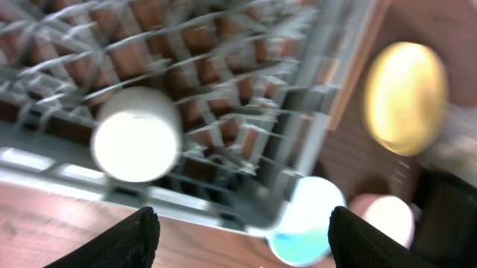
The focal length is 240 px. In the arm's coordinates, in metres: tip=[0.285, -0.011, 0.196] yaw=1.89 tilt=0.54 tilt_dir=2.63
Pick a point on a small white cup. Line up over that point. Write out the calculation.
Small white cup: at (136, 138)
Going straight down, the gripper lands at: (169, 148)
Gap right in the picture ≈ -0.034 m
Gap up in the picture ≈ 0.022 m
Picture right, in the arm's axes = (cos(yaw), sin(yaw)) = (cos(1.89), sin(1.89)) = (-0.314, 0.949)
Picture up, in the arm's axes = (-sin(yaw), cos(yaw)) = (-0.949, -0.314)
Move = gap right × picture right + gap up × picture up = -0.034 × (-0.314, 0.949) + 0.022 × (-0.949, -0.314) = (-0.010, -0.039) m
Goal = tip + move = (0.285, -0.011) + (-0.010, -0.039) = (0.275, -0.050) m
Distance to move = √((-0.010)² + (-0.039)²) = 0.040 m
Lined up before the move (within 0.02 m)? 0.040 ≥ 0.02, so no
